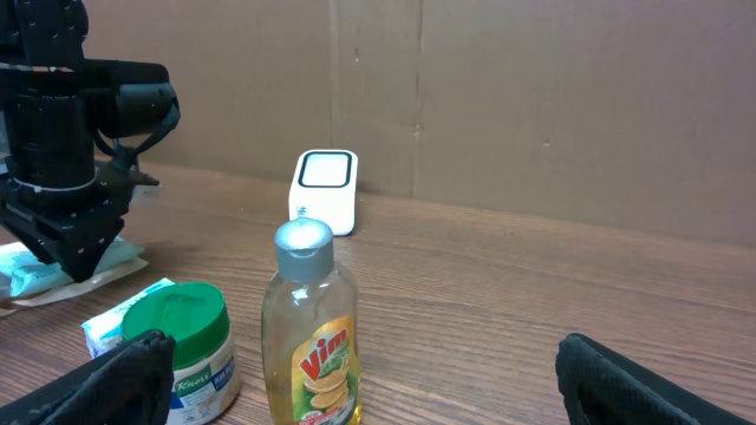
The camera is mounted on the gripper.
forward reach from the fingertips to the bottle located at (311, 354): 3.4 inches
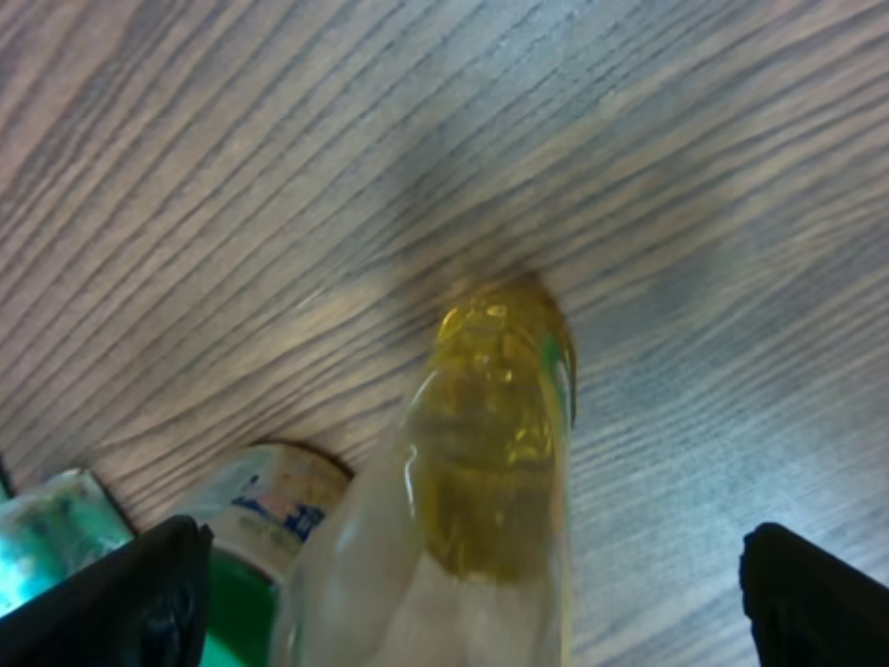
forward reach from the fingertips to the green lid located at (239, 586): 1.6 inches
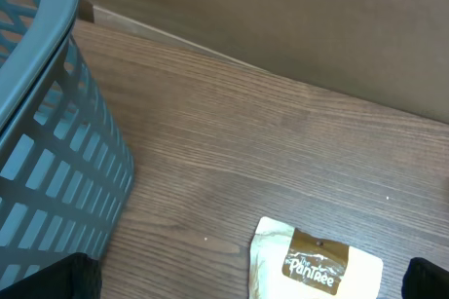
forward reach from the fingertips to the brown snack bag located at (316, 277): 7.5 inches
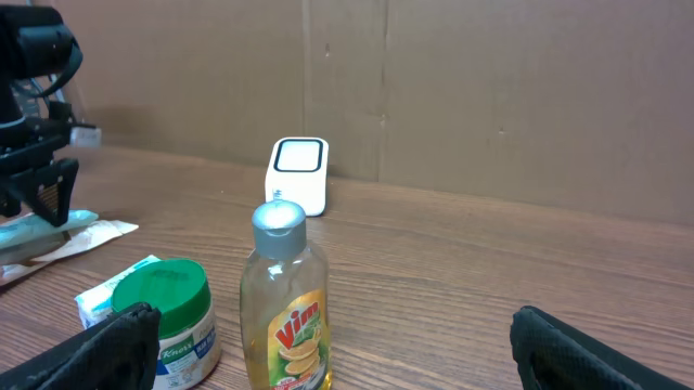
forward reach from the fingertips to the bottle located at (285, 323): 3.5 inches
